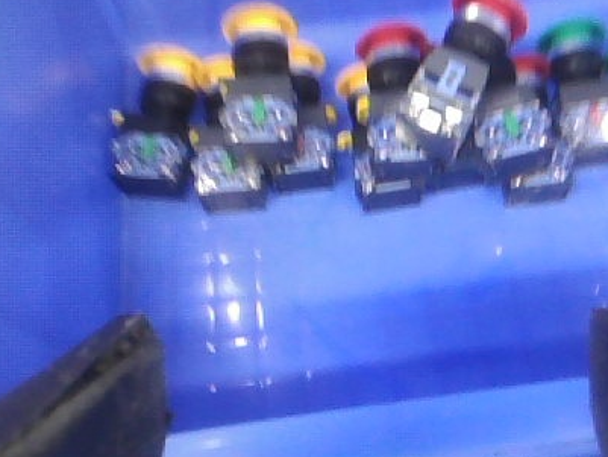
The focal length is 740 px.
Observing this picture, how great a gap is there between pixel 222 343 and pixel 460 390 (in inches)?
4.70

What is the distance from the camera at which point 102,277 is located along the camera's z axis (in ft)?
1.226

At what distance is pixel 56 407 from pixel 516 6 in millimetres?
299

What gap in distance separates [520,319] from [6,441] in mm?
319

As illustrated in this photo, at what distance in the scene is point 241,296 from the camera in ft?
1.270

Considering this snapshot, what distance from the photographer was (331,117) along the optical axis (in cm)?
39.4

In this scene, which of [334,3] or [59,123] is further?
[334,3]

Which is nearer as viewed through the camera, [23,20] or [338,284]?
[23,20]

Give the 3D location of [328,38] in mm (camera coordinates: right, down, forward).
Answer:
(14, -113, 440)

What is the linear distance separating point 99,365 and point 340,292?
11.48 inches

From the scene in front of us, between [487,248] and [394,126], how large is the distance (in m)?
0.083

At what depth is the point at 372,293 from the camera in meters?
0.379

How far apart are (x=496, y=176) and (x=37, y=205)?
0.207 metres

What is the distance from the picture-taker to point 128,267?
40.0cm

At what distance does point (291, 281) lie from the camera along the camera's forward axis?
0.387m

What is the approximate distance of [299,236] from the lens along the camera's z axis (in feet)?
1.297

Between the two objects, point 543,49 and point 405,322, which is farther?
point 543,49

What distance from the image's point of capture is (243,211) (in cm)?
40.4

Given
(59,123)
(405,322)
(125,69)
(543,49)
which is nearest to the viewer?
(59,123)

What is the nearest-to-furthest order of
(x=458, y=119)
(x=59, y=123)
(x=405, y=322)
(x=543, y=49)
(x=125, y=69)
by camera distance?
(x=458, y=119), (x=59, y=123), (x=405, y=322), (x=543, y=49), (x=125, y=69)

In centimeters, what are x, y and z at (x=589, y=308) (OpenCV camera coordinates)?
(14.1, 4.0, 36.0)

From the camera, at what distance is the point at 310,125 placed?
1.267ft

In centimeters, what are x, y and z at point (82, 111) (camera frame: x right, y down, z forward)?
(-10.8, -5.7, 37.4)
